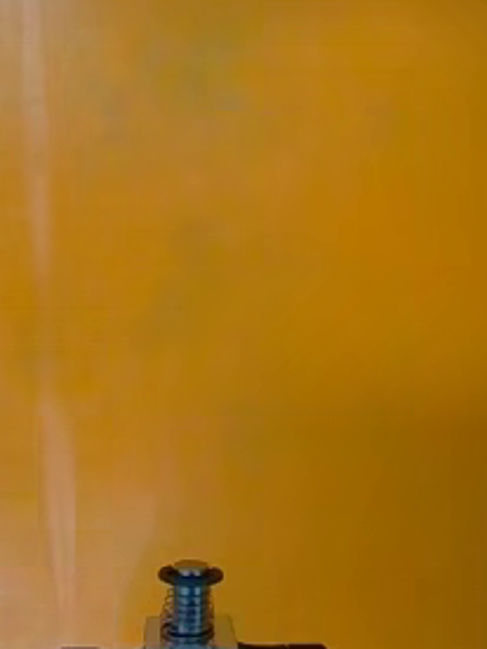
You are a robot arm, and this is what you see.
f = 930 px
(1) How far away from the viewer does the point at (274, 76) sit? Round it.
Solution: about 16 cm
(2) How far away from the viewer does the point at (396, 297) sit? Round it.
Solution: about 18 cm
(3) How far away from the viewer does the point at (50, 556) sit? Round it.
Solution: about 20 cm
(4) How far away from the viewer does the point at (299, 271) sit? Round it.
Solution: about 18 cm
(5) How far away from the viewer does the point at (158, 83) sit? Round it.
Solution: about 16 cm
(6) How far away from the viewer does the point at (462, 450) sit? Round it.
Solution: about 19 cm
